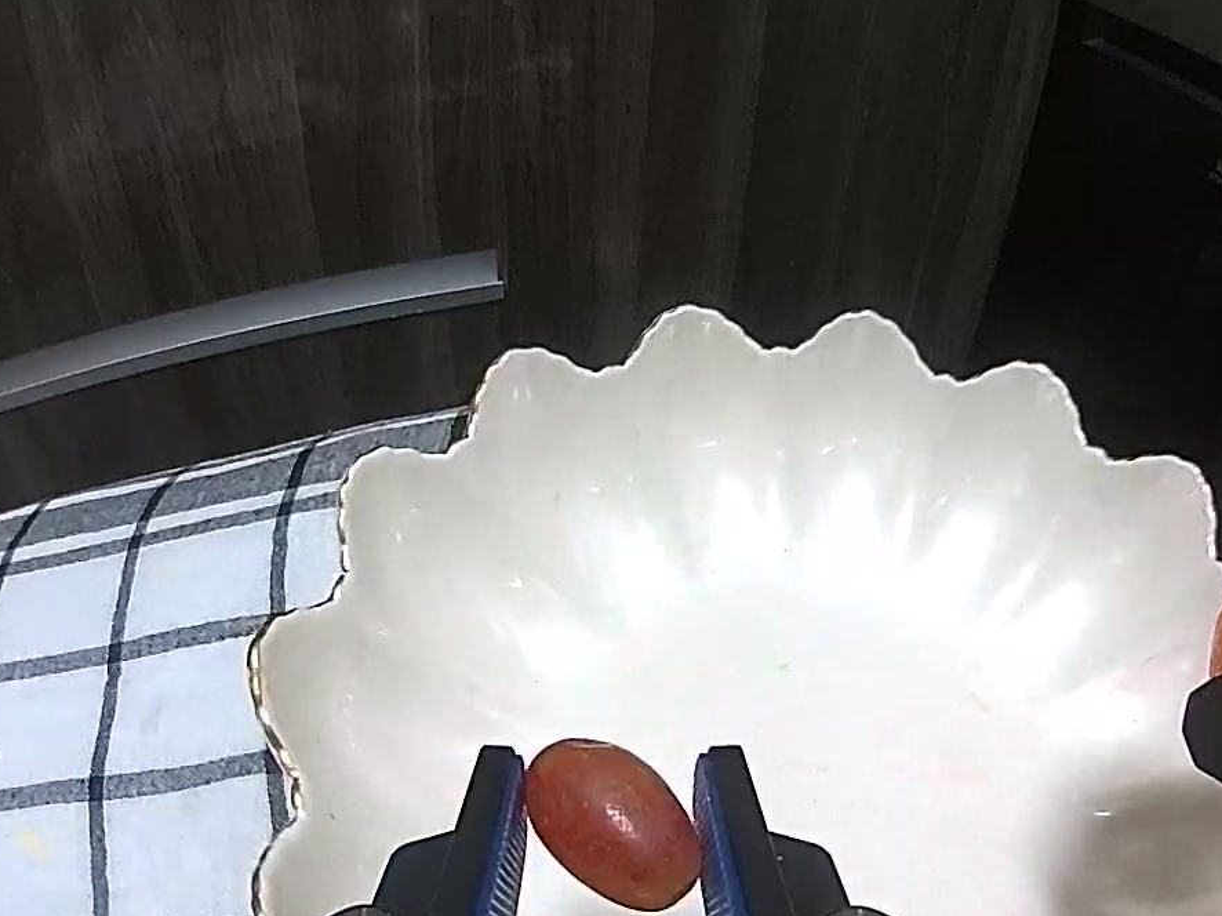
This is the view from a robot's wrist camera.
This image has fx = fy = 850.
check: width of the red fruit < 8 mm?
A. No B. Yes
A
